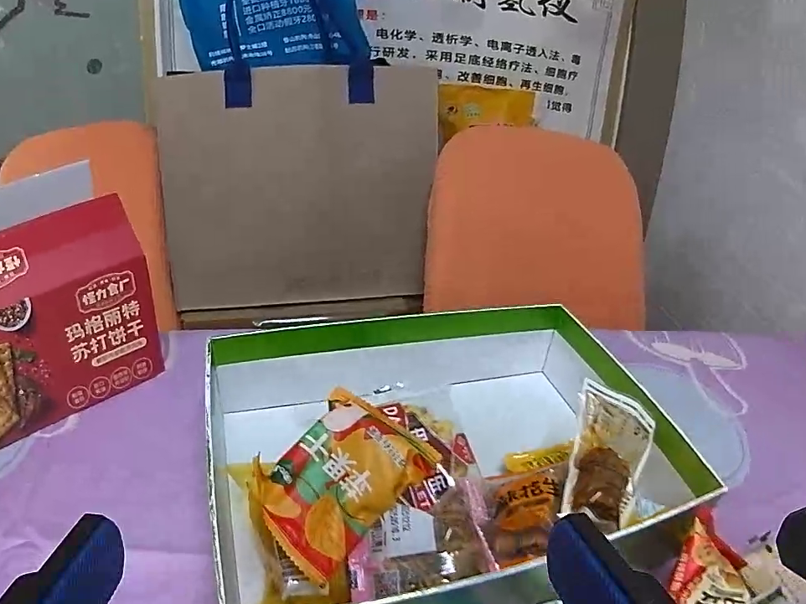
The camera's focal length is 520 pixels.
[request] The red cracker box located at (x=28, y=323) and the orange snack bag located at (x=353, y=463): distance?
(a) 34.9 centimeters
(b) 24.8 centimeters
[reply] (b)
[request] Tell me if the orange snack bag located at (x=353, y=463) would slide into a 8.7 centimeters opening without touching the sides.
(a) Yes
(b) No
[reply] (a)
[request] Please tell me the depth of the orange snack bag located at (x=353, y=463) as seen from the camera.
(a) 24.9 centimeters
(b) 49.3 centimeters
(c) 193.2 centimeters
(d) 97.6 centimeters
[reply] (a)
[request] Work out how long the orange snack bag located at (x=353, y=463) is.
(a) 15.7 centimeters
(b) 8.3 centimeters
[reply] (b)
